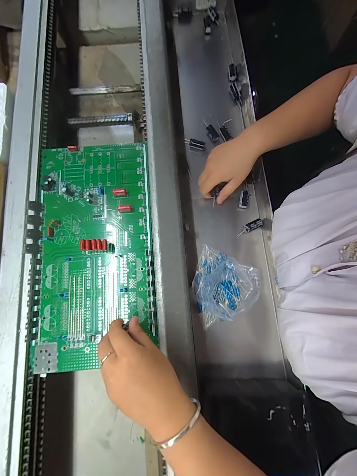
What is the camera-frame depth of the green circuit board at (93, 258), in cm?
32.4
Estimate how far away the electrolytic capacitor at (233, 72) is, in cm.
44.4
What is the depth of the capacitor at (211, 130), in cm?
41.9
